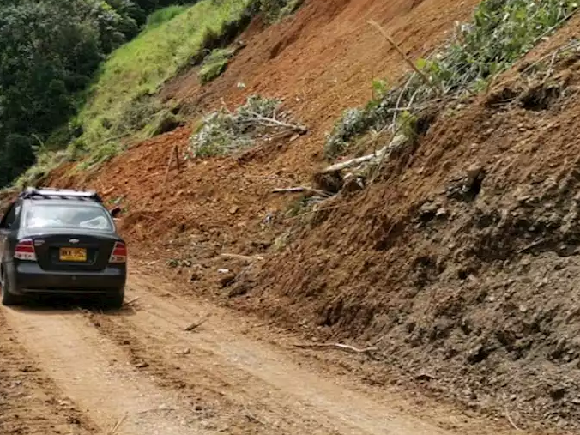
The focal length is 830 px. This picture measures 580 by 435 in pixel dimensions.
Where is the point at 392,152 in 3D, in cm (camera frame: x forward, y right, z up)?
(1009, 122, 79)

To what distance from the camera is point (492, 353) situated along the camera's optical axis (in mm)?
6918

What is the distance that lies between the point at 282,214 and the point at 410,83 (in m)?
2.68

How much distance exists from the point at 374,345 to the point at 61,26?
3195 centimetres

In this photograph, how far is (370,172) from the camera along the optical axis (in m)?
10.4

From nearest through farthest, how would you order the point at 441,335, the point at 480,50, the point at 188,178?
the point at 441,335, the point at 480,50, the point at 188,178

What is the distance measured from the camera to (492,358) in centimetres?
687

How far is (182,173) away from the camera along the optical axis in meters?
17.3

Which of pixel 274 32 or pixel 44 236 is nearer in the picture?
pixel 44 236

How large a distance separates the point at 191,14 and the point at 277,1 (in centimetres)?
1242

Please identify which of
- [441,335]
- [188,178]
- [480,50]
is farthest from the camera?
[188,178]

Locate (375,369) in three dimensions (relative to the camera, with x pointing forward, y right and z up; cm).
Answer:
(758, 74, -133)

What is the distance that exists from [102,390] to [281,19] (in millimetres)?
17909

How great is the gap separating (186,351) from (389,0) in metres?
12.6

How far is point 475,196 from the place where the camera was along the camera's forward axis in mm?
8172

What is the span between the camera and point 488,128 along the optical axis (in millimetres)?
8653

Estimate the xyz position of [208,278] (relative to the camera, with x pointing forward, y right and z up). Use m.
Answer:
(12.11, -1.19, -0.88)

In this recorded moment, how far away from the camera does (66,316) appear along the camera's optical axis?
9.83m

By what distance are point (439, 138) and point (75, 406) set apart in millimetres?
4951

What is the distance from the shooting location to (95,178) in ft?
71.2

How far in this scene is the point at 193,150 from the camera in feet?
57.2

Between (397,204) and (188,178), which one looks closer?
(397,204)

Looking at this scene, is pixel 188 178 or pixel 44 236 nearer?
pixel 44 236
